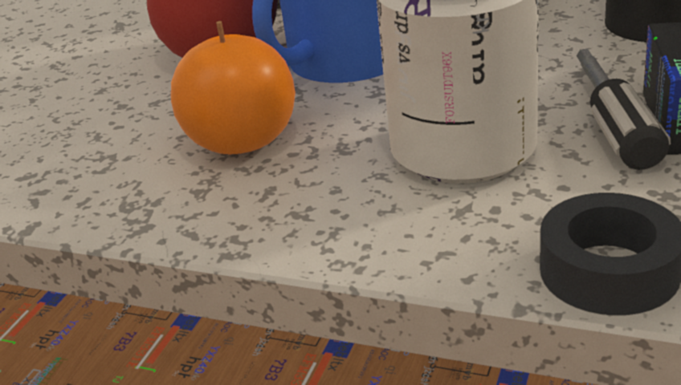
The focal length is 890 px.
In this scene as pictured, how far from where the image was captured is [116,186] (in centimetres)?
43.8

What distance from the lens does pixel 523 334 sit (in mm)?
331

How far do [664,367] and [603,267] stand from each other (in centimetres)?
4.2

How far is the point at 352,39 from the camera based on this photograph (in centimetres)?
49.3

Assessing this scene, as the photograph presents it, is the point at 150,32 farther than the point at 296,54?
Yes

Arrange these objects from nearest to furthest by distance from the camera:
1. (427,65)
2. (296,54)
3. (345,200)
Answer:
(427,65) → (345,200) → (296,54)

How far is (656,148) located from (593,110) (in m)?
0.046

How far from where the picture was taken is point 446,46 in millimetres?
363

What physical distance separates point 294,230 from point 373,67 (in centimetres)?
15.1

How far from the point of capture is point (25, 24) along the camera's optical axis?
648 millimetres

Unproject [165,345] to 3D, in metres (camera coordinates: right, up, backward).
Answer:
(-0.317, -0.277, -1.614)

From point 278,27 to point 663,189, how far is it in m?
0.293

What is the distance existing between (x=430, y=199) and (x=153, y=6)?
0.220 metres

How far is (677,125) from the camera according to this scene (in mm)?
397

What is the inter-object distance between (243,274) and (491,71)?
13.3 cm

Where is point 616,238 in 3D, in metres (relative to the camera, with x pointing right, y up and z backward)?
(0.109, -0.018, -0.352)

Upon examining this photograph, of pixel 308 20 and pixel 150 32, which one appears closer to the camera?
pixel 308 20

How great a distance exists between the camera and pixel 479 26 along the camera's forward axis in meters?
0.358

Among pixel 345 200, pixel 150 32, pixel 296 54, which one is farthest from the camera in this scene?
pixel 150 32

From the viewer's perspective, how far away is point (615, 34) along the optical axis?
1.707 ft

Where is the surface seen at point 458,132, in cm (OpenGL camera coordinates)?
(5.1, 2.6, -38.4)

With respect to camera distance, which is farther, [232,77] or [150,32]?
[150,32]

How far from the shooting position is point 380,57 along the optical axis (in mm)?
504
